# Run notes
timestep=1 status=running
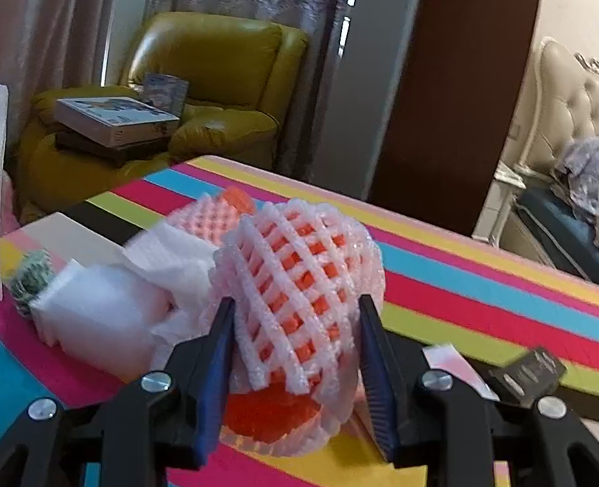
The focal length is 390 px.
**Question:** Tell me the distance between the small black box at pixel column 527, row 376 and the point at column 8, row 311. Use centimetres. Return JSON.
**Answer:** {"value_cm": 42.9}

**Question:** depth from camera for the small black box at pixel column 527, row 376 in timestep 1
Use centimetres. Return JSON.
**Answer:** {"value_cm": 26.0}

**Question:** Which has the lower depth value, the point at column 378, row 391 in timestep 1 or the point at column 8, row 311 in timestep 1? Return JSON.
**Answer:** {"value": "point at column 378, row 391 in timestep 1"}

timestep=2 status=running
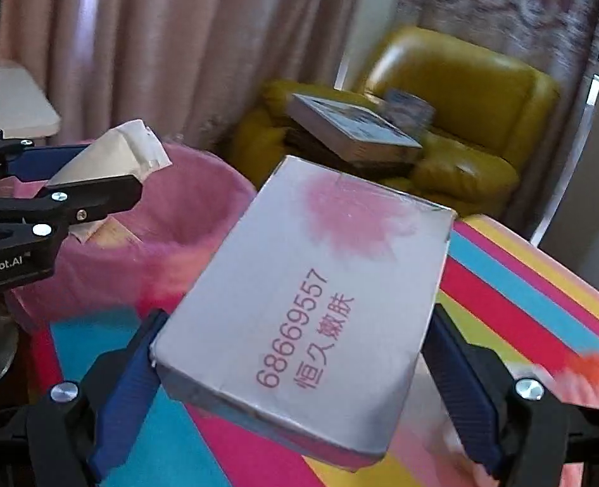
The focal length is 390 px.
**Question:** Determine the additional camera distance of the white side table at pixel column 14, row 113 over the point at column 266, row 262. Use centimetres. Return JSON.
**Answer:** {"value_cm": 35.2}

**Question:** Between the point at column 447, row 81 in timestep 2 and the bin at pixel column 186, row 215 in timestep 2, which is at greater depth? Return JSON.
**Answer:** {"value": "point at column 447, row 81 in timestep 2"}

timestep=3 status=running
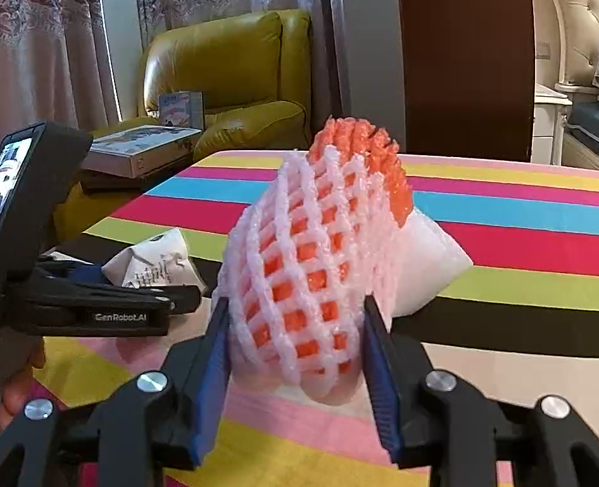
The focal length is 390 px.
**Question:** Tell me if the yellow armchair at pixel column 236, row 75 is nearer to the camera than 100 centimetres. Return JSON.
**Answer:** {"value": false}

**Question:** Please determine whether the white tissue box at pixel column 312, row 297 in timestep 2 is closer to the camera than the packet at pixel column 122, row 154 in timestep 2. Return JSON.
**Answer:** {"value": true}

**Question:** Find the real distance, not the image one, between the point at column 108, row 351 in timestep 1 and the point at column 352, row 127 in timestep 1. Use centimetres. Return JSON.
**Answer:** {"value_cm": 157.1}

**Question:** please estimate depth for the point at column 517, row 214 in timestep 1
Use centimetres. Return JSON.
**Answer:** {"value_cm": 173.7}

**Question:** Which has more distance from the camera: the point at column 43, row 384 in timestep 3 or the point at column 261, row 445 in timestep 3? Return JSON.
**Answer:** {"value": "point at column 43, row 384 in timestep 3"}

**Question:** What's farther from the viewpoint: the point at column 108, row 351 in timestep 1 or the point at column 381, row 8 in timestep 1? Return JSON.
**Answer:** {"value": "point at column 381, row 8 in timestep 1"}

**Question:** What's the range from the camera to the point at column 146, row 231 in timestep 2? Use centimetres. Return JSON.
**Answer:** {"value_cm": 48.1}

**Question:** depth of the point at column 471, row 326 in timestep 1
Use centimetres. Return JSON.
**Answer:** {"value_cm": 37.4}

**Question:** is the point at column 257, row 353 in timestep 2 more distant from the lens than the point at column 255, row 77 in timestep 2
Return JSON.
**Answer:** {"value": false}

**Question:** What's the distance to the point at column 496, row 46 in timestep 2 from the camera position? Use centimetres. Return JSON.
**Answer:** {"value_cm": 149.5}

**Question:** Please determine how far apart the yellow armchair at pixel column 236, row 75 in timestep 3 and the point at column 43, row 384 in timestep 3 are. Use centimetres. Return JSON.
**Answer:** {"value_cm": 151.6}

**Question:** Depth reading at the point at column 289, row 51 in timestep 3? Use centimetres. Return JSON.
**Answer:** {"value_cm": 147.0}

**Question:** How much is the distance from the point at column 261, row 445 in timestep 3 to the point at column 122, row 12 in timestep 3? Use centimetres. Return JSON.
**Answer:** {"value_cm": 204.3}

